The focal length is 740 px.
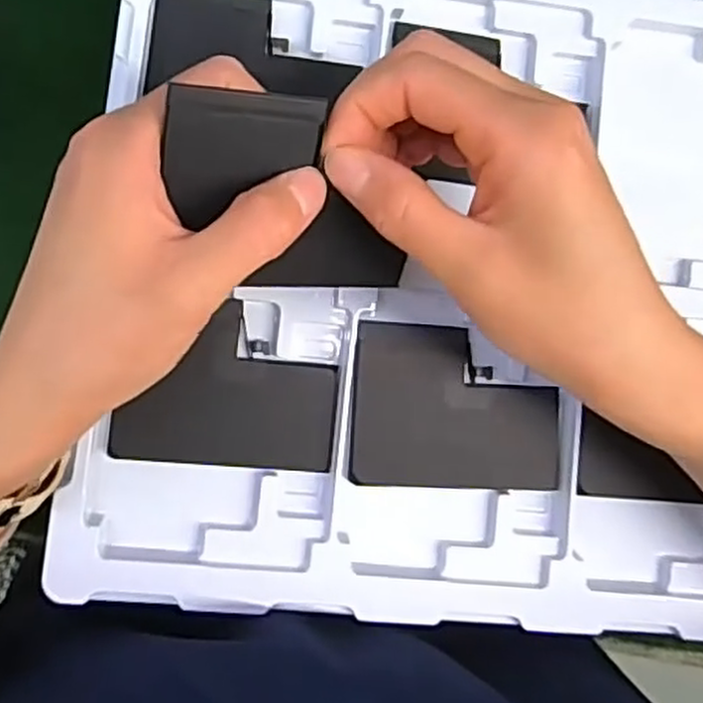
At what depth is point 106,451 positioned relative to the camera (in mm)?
306

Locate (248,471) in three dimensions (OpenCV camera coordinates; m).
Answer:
(-0.044, 0.046, 0.320)

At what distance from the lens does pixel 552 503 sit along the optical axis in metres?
0.338

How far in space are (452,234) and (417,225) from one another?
0.034 ft

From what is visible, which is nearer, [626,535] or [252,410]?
[252,410]

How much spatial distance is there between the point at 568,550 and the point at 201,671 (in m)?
0.157

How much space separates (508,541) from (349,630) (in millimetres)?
76

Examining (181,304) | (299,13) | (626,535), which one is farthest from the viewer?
(626,535)

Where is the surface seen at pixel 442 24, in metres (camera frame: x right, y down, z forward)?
(0.040, -0.145, 0.310)

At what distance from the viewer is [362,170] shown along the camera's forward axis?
8.74 inches

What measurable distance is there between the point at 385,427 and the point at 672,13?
223 millimetres

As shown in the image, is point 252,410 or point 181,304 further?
point 252,410

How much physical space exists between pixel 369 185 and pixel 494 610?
198 mm

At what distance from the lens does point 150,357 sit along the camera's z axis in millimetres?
218

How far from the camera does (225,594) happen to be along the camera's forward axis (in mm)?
315

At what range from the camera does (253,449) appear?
31.9 cm

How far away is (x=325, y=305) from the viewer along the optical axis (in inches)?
12.30

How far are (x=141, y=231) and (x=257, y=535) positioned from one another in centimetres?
15.6

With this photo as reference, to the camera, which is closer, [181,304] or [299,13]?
[181,304]

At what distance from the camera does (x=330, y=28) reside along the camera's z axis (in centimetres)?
30.0

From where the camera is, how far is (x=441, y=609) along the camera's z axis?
0.332 metres

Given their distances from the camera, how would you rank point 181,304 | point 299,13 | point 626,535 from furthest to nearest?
point 626,535 → point 299,13 → point 181,304

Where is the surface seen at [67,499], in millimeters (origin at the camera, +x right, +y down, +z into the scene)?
(-111, 54, 298)
